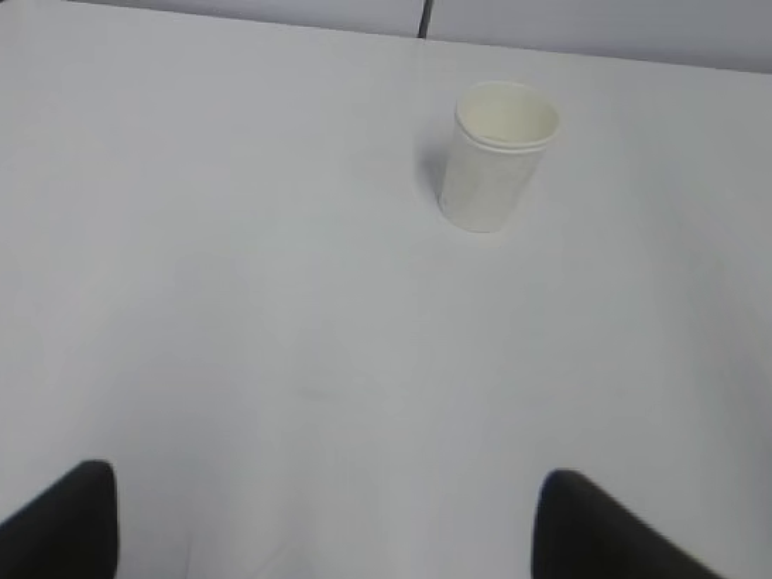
What's the camera's distance to the paper cup, in cm?
48.3cm

Would a 13cm slot accommodate the paper cup widthwise?
yes

